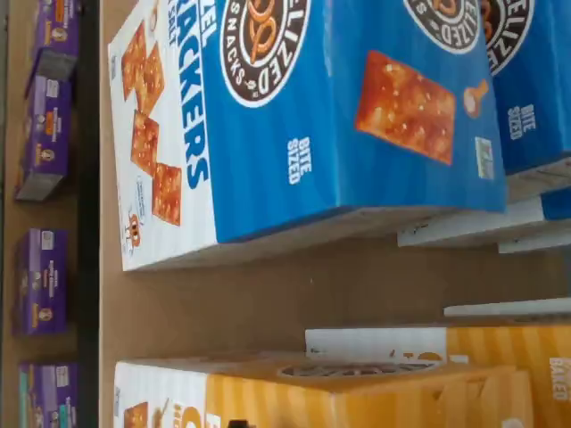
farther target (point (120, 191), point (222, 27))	point (120, 191)
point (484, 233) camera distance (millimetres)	391
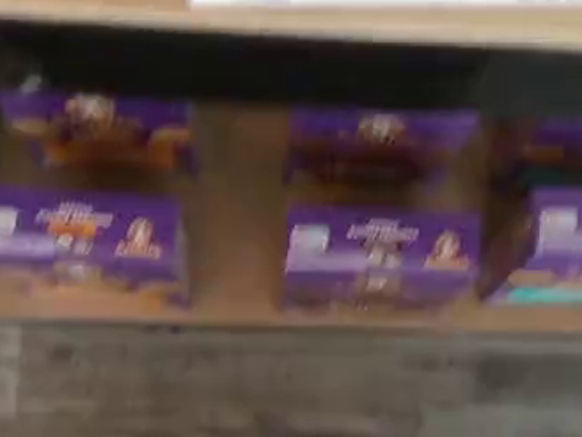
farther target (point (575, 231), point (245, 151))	point (245, 151)
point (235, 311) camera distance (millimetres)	932
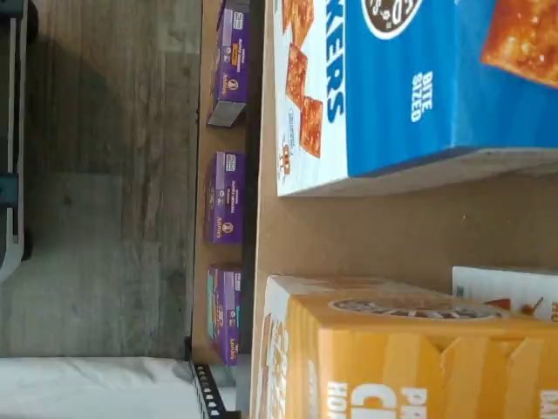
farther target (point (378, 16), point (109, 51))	point (109, 51)
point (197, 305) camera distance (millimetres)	969
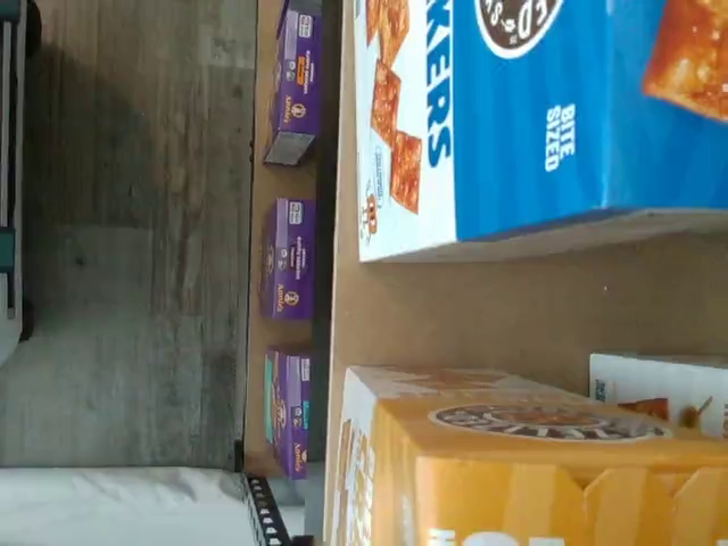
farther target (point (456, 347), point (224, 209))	point (224, 209)
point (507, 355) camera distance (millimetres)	349
